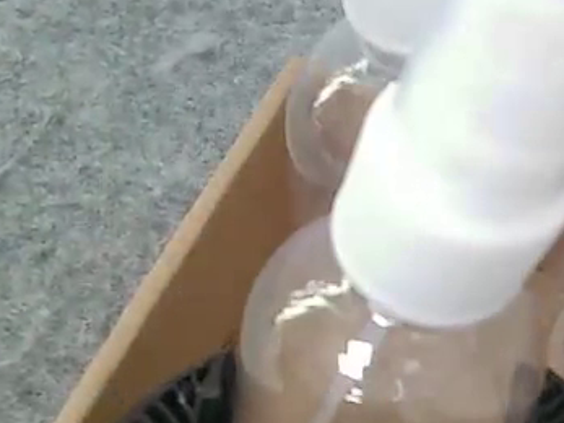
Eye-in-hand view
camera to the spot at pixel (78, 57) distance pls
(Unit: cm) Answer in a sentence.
The camera is separated from the spot at pixel (78, 57) by 25.8 cm.

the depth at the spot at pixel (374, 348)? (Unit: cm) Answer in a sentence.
The z-distance from the camera to the spot at pixel (374, 348) is 9.7 cm.

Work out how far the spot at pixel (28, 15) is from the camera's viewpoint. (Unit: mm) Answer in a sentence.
The z-distance from the camera to the spot at pixel (28, 15) is 270 mm.

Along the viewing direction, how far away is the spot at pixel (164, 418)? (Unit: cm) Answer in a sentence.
In this image, the depth of the spot at pixel (164, 418) is roughly 11.2 cm.

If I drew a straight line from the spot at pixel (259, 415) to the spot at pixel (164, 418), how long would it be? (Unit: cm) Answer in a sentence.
The actual distance between the spot at pixel (259, 415) and the spot at pixel (164, 418) is close to 1.4 cm.

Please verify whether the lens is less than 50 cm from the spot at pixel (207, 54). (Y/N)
Y

